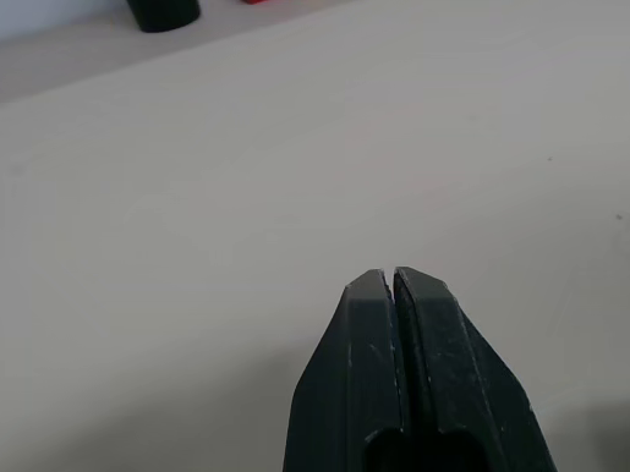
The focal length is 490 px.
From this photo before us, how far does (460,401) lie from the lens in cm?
6.0

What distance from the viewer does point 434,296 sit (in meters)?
0.08

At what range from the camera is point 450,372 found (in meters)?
0.06

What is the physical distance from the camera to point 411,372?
66 mm

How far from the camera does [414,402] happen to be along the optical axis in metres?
0.06

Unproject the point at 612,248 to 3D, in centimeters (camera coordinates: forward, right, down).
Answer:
(16.4, 10.6, 0.5)

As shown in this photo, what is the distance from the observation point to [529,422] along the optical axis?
5.9 cm

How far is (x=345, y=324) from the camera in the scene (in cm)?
7.5

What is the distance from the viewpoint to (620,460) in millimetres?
112

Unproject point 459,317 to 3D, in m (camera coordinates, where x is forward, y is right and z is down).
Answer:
(0.073, 0.022, 0.013)

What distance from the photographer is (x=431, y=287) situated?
3.17 inches

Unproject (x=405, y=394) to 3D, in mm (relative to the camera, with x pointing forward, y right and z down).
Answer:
(63, 12, 21)
